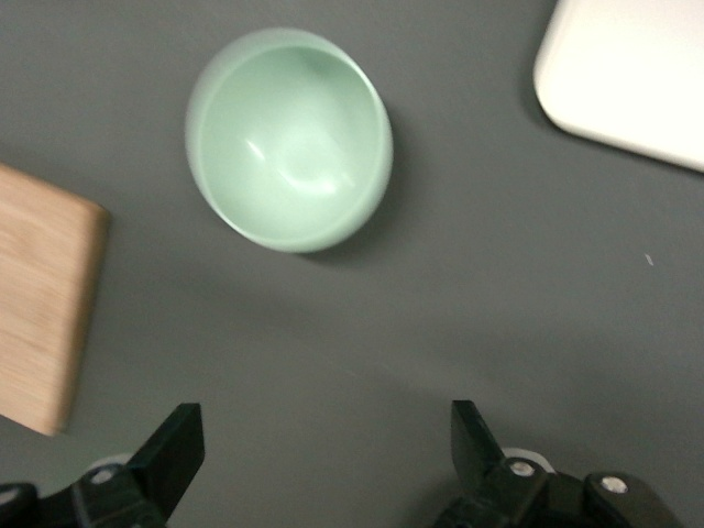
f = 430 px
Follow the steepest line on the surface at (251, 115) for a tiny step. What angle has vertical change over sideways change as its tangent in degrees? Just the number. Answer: 55
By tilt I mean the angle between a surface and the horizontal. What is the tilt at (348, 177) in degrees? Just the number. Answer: 29
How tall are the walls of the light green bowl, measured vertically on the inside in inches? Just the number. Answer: 2.1
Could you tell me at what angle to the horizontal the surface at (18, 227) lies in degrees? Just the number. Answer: 1
